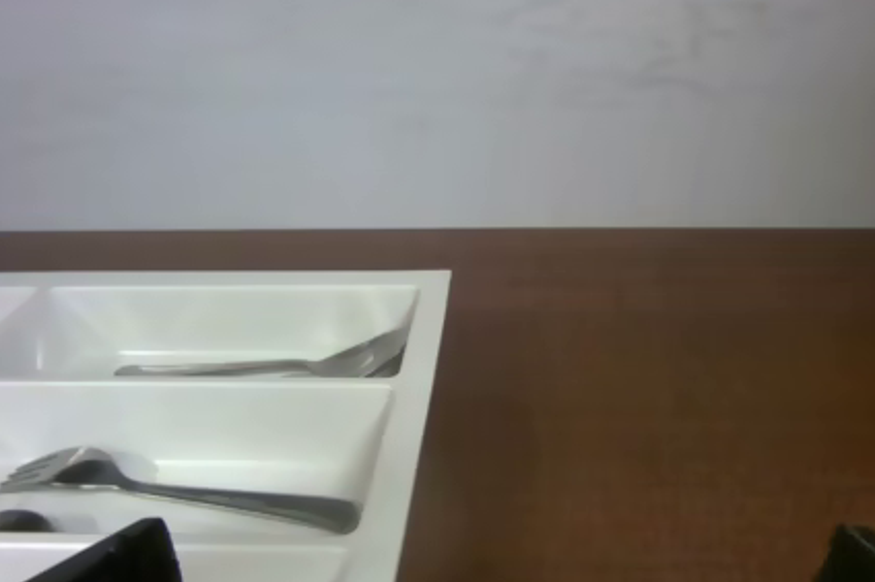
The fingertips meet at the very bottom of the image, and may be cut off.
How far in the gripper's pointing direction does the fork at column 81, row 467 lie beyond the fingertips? About 8.9 inches, forward only.
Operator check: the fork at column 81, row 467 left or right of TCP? From what I can see, left.
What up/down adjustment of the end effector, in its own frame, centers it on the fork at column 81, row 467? Move 6.4 inches down.
